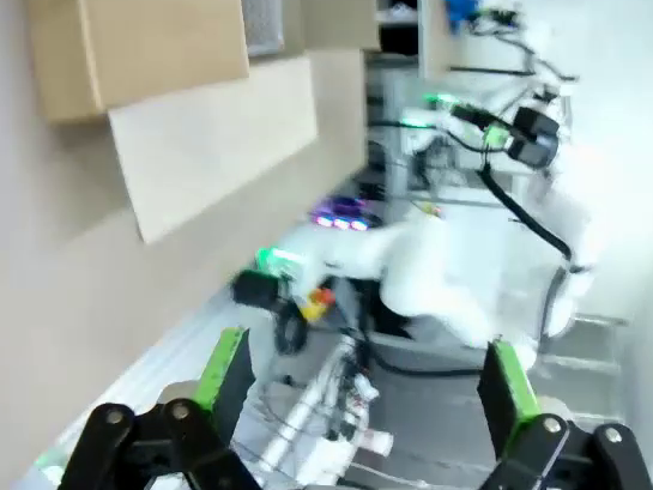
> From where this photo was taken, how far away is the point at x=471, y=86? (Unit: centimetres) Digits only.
263
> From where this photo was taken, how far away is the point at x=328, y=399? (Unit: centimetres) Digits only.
123
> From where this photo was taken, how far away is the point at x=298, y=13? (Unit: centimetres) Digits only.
54
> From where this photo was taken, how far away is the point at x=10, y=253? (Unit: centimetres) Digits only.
33
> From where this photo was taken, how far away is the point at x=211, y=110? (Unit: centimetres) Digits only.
41
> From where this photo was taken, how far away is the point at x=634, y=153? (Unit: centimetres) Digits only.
260
